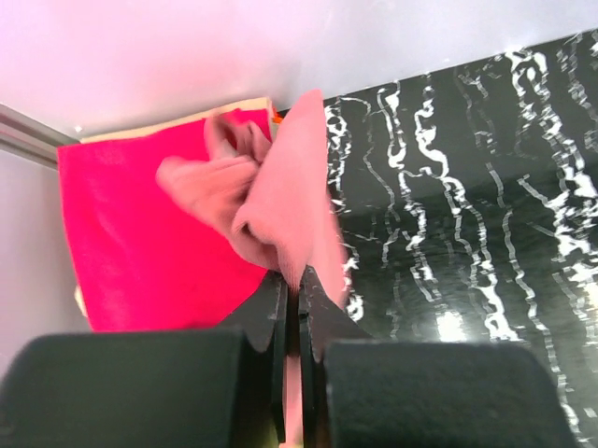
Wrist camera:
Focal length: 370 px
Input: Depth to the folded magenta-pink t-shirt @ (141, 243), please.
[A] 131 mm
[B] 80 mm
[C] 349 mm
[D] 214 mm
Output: C
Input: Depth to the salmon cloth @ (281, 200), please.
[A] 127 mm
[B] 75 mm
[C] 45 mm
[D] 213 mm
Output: A
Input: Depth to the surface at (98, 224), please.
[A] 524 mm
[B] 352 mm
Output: B
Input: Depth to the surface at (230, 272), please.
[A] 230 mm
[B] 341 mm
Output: B
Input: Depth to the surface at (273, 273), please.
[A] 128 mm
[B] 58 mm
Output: A
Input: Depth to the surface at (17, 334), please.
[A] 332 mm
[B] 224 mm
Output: A
